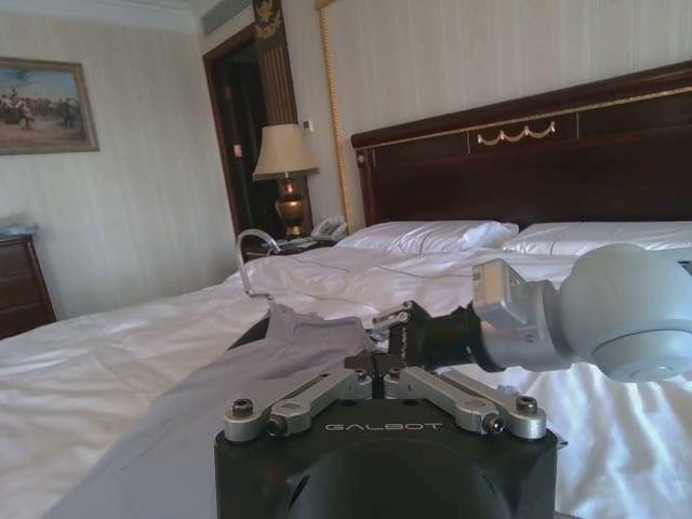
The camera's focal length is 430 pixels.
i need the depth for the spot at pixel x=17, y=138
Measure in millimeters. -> 2844 mm
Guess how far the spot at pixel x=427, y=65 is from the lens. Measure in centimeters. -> 212.7 cm
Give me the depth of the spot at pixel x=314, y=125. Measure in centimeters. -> 283.2 cm
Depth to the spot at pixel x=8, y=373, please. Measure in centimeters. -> 107.2 cm
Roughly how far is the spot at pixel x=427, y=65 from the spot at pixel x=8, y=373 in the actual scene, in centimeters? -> 208.4 cm
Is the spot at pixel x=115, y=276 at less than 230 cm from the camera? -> nope
